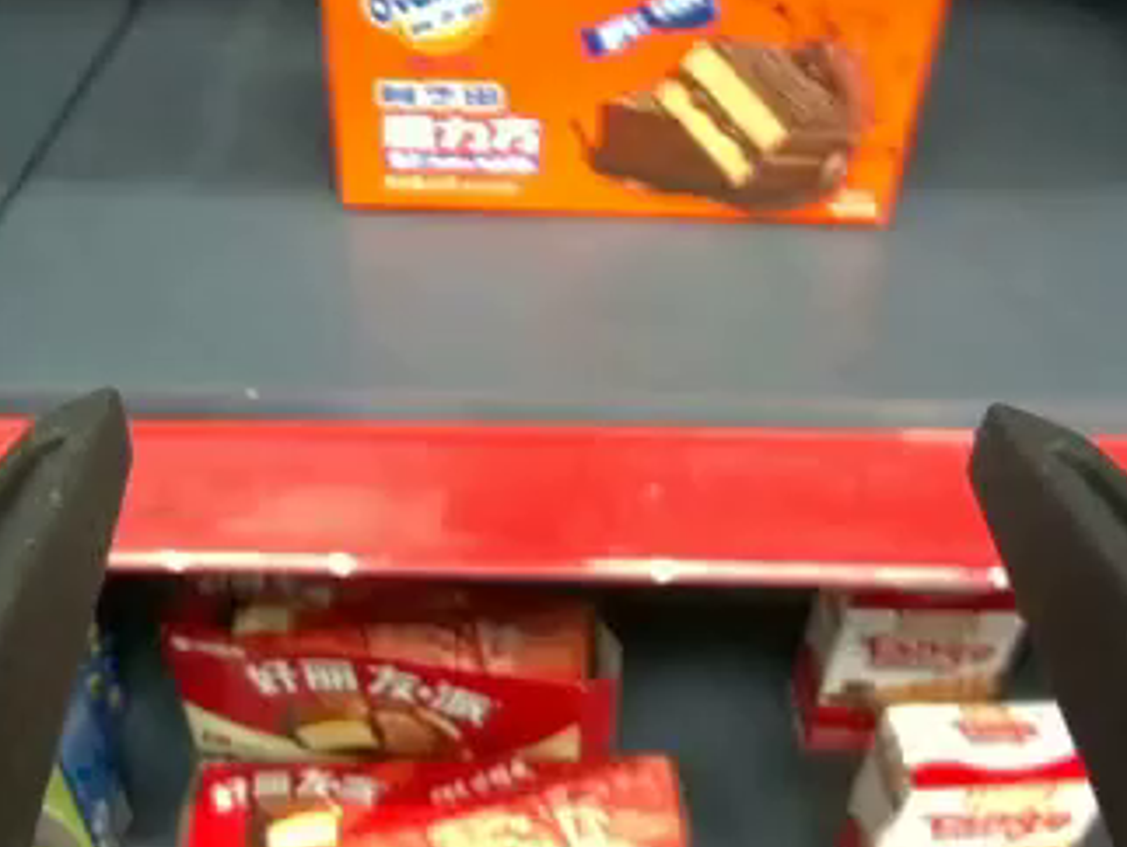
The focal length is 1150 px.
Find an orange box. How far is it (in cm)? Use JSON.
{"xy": [635, 19], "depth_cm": 33.6}
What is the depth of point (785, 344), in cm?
32.5
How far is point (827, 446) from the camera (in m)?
0.305
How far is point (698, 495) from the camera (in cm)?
31.1
